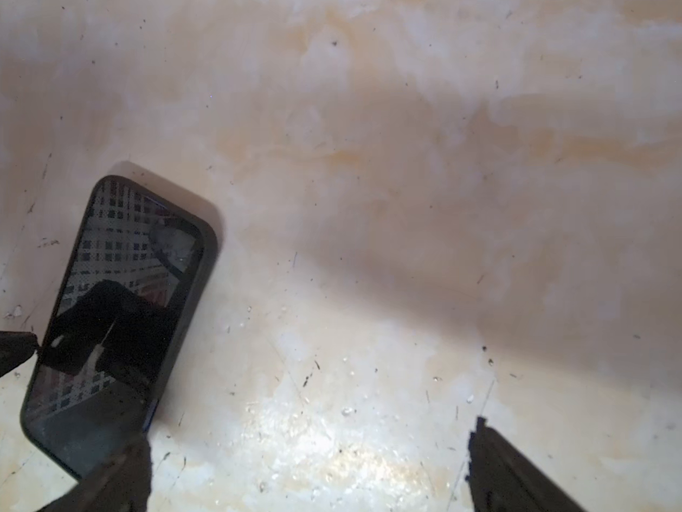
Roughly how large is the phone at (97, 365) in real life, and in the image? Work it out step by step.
True span ≈ 15.0 cm
Edge pixels: (59, 463), (164, 200)
Span in pixels = √((164 − 59)² + (463 − 200)²) = 283 px
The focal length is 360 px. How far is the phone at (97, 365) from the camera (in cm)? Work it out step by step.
Distance from the camera = focal length × true span ÷ span in pixels = 360 × 15.0 ÷ 283 = 19.1 cm
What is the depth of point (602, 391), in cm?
14.1
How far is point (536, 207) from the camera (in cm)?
14.6
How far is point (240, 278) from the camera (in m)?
0.179
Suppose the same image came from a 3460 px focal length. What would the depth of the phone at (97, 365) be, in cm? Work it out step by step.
Distance from the camera = focal length × true span ÷ span in pixels = 3460 × 15.0 ÷ 283 = 183.4 cm
